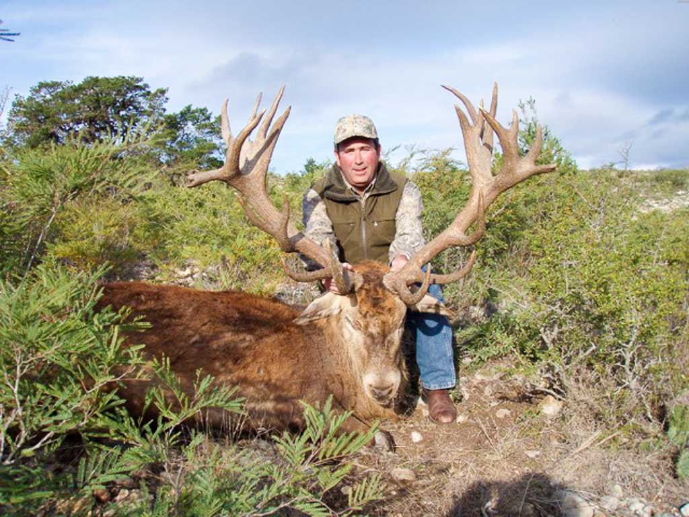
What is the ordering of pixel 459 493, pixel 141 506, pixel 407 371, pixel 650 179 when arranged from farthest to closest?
pixel 650 179 > pixel 407 371 > pixel 459 493 > pixel 141 506

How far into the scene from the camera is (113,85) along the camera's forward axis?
2095cm

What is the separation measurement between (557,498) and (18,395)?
3035 millimetres

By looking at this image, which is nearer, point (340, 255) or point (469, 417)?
point (469, 417)

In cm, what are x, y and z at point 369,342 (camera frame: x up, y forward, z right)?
(-70, 428, 21)

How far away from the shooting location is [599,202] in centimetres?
676

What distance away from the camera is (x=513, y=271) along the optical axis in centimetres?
689

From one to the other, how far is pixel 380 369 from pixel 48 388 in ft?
8.19

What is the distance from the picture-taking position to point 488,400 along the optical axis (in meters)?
4.90

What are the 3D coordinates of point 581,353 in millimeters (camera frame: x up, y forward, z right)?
(-766, 4203, 1916)

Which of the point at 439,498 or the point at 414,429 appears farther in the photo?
the point at 414,429

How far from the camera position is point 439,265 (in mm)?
7148

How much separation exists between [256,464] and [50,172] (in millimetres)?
2141

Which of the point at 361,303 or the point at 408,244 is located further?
the point at 408,244

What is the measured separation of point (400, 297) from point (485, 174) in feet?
5.00

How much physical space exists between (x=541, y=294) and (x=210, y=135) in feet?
65.1

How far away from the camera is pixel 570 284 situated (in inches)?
167

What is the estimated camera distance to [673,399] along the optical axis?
377 cm

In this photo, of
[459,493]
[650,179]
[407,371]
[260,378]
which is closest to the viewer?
[459,493]

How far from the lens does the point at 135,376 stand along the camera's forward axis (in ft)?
11.7

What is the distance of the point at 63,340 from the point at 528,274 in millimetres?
5618

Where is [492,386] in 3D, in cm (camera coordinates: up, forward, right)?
(-124, 504, 144)

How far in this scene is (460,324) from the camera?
6.27 m
